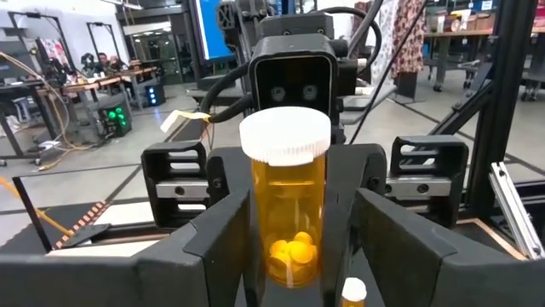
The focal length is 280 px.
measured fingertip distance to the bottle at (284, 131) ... 0.038 metres
